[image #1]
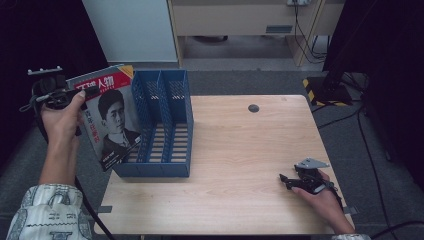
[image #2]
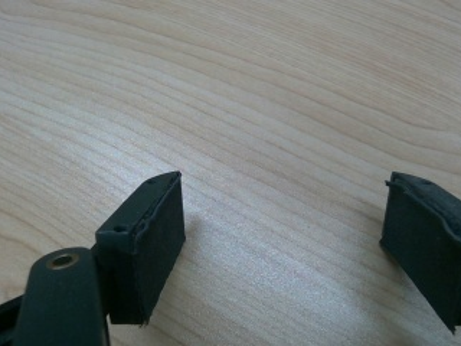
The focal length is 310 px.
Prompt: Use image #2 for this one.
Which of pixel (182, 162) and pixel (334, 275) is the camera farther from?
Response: Farther: pixel (182, 162)

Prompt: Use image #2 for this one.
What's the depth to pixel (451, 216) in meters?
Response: Its depth is about 0.063 m.

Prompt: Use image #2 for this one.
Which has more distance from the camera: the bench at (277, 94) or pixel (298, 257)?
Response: That's the bench at (277, 94).

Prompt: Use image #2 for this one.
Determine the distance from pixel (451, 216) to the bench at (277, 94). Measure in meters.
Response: The distance is about 0.089 m.

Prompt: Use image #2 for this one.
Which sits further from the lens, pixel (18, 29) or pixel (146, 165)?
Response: My answer is pixel (18, 29).

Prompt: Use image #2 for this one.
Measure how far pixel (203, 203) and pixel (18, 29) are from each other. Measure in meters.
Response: approx 0.141 m

